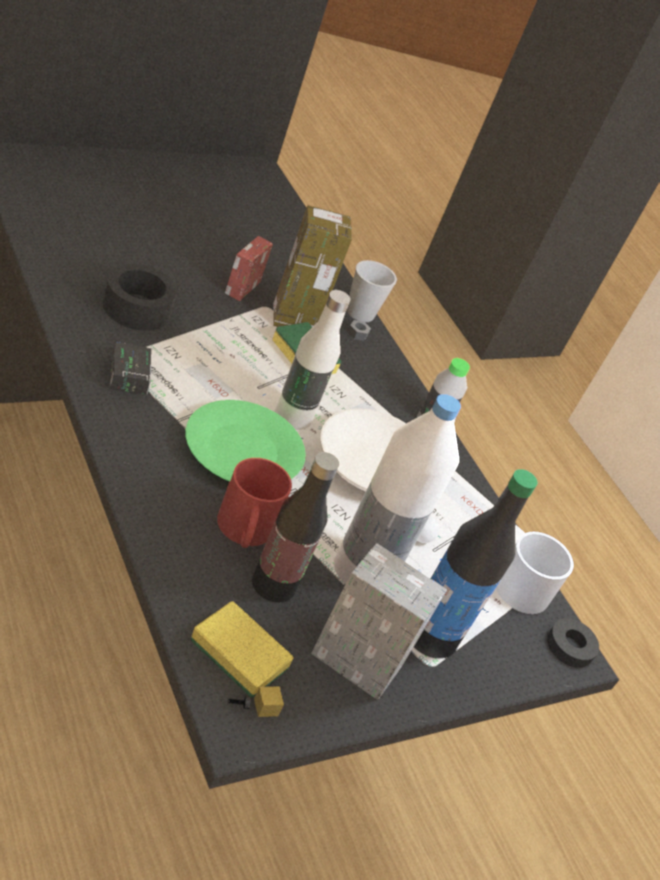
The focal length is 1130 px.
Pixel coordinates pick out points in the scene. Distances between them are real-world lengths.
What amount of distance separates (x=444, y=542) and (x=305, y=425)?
27.6 centimetres

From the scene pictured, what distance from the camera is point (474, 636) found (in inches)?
59.44

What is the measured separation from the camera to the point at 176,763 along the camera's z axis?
6.477ft

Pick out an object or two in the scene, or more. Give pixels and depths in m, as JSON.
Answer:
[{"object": "bottle", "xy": [403, 487], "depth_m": 1.374}, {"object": "sponge", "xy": [241, 649], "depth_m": 1.343}]

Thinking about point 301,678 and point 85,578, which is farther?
point 85,578

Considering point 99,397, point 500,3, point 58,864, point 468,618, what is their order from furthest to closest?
point 500,3 → point 58,864 → point 99,397 → point 468,618

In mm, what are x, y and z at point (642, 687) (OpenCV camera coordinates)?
(682, 540, 2457)

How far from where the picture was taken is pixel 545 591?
1539 millimetres

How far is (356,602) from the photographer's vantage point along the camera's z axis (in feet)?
4.334

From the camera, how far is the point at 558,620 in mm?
1554

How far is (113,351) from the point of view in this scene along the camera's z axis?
1668mm

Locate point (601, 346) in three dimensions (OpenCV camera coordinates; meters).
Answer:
(0.830, -0.285, 3.443)

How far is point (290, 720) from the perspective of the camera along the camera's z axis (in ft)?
4.340

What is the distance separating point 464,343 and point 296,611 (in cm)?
189.3

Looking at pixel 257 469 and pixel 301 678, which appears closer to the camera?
pixel 301 678

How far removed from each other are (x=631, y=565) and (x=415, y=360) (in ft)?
2.631

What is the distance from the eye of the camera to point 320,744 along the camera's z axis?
1311 mm

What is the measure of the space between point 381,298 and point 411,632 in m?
0.785
